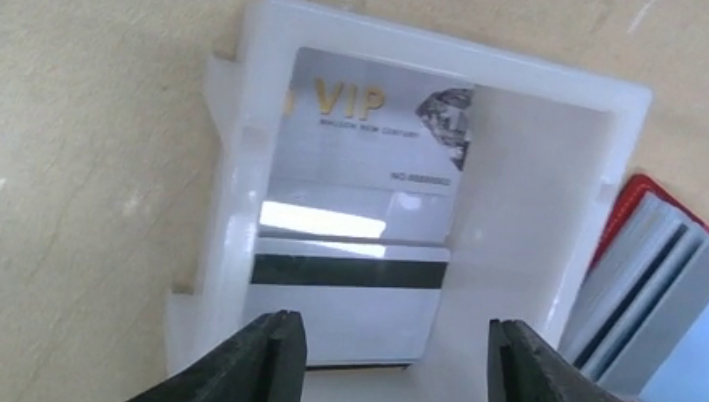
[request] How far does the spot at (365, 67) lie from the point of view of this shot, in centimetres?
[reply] Roughly 25.3 centimetres.
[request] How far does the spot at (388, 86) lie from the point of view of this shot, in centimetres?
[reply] Roughly 25.9 centimetres.
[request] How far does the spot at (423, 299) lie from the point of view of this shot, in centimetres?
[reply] Roughly 29.5 centimetres.
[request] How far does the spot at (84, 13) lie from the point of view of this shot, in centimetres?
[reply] Roughly 23.1 centimetres.
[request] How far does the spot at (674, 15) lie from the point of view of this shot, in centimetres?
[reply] Roughly 29.2 centimetres.
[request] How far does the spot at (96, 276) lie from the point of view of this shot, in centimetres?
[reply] Roughly 26.4 centimetres.
